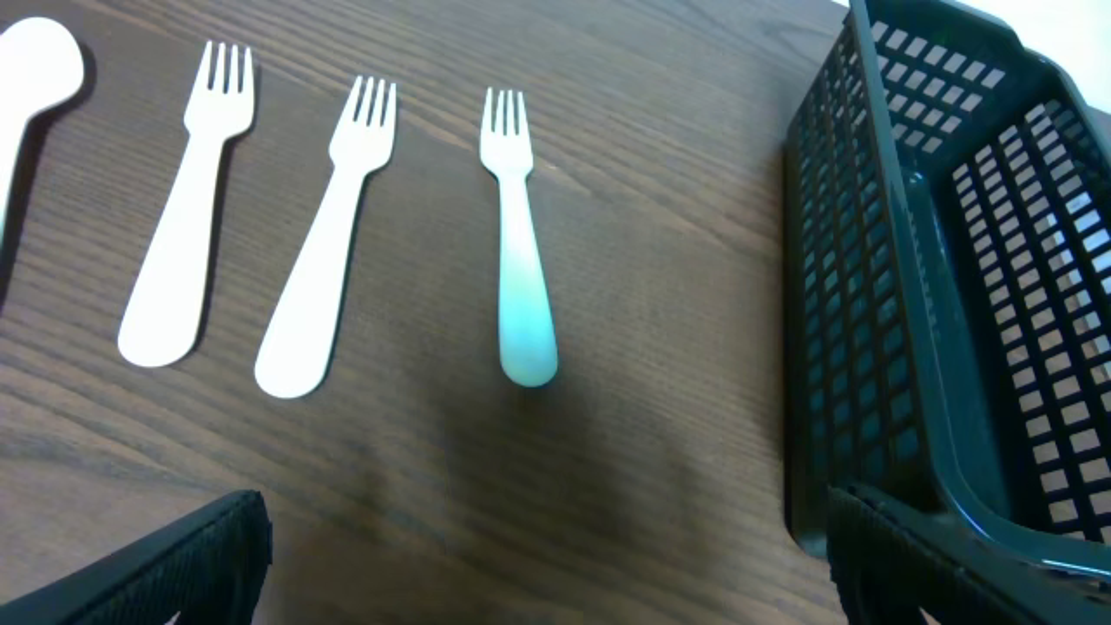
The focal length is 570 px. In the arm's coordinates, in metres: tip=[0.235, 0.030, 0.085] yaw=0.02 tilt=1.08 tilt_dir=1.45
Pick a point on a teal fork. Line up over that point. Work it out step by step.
Teal fork: at (518, 261)
Spot straight below the gripper: (473, 597)
Offset right in the picture ~ 0.007 m
Offset up in the picture ~ 0.132 m
Picture right, in the arm's axes = (cos(yaw), sin(yaw)) = (cos(0.02), sin(0.02)) = (1.000, 0.020)
Picture up, in the arm's axes = (-sin(yaw), cos(yaw)) = (-0.020, 1.000)
Move = offset right * picture right + offset up * picture up = 0.007 * (1.000, 0.020) + 0.132 * (-0.020, 1.000) = (0.004, 0.132) m
New position = tip + move = (0.235, 0.030) + (0.004, 0.132) = (0.239, 0.162) m
Distance to move = sqrt(0.004**2 + 0.132**2) = 0.132 m
Lined up already (within 0.02 m)? 0.132 >= 0.02, so no
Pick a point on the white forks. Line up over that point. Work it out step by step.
White forks: at (183, 226)
Spot straight below the gripper: (473, 597)
Offset right in the picture ~ -0.123 m
Offset up in the picture ~ 0.120 m
Picture right, in the arm's axes = (cos(yaw), sin(yaw)) = (cos(0.02), sin(0.02)) = (1.000, 0.020)
Picture up, in the arm's axes = (-sin(yaw), cos(yaw)) = (-0.020, 1.000)
Move = offset right * picture right + offset up * picture up = -0.123 * (1.000, 0.020) + 0.120 * (-0.020, 1.000) = (-0.125, 0.118) m
New position = tip + move = (0.235, 0.030) + (-0.125, 0.118) = (0.110, 0.148) m
Distance to move = sqrt((-0.125)**2 + 0.118**2) = 0.172 m
Lined up already (within 0.02 m)? 0.172 >= 0.02, so no
